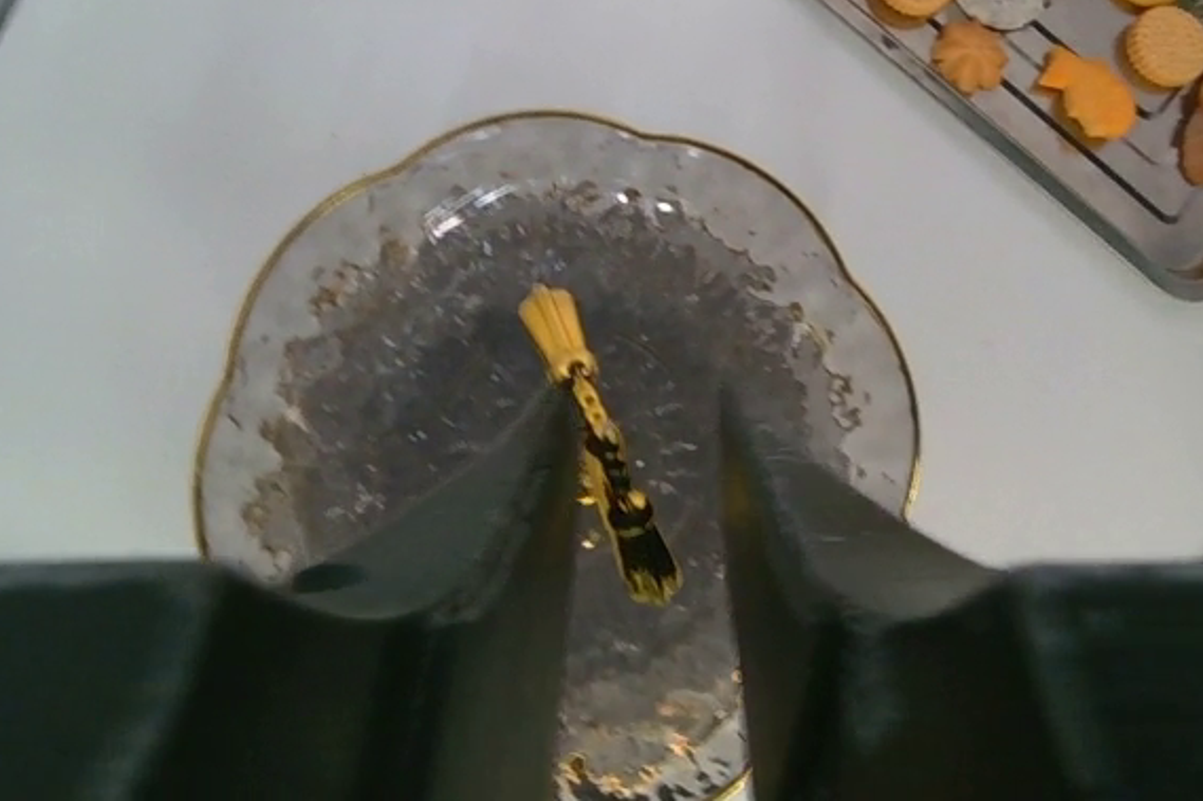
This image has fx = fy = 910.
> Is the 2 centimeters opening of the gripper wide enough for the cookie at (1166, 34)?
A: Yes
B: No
B
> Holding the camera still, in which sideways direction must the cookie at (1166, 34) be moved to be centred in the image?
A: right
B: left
B
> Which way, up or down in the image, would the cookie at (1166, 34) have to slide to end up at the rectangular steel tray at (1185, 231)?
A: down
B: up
A
